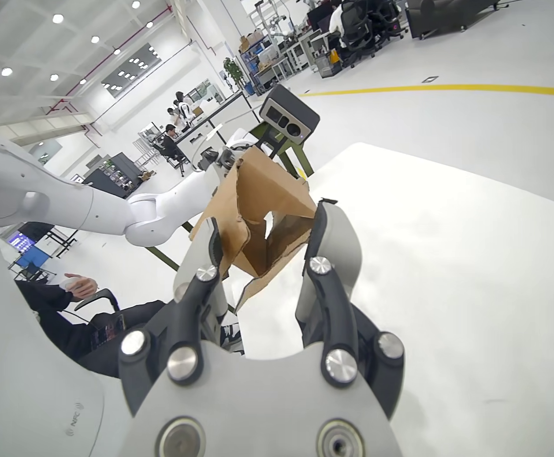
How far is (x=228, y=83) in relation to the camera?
18.266ft

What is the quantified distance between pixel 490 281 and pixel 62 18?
659.8 centimetres

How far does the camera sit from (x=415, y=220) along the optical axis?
429mm

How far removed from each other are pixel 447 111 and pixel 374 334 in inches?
89.47

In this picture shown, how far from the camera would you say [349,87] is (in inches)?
122.40

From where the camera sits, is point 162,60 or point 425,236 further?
point 162,60

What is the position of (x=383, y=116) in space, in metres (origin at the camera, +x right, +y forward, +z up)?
(1.059, 2.101, 1.124)

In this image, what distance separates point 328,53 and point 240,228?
4.829 m

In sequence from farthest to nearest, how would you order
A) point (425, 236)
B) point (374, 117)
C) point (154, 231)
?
point (374, 117)
point (154, 231)
point (425, 236)

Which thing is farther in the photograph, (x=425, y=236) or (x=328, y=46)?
(x=328, y=46)

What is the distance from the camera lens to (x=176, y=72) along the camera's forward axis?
514.8cm

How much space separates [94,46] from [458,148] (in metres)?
7.461

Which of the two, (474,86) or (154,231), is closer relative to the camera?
(154,231)

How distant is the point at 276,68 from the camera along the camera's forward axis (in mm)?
5269

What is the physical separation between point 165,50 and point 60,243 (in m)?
5.330

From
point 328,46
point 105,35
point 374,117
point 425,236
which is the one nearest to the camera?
point 425,236

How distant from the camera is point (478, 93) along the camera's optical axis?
157.5cm

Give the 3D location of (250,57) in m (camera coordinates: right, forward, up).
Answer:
(-0.724, 5.259, 4.486)

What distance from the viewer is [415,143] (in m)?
1.608

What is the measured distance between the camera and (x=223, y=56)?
5403mm

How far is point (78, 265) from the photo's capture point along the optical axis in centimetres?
335.7

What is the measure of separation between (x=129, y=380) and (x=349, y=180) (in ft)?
2.090

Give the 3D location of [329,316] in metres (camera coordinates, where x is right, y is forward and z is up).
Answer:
(0.017, 0.072, -0.030)
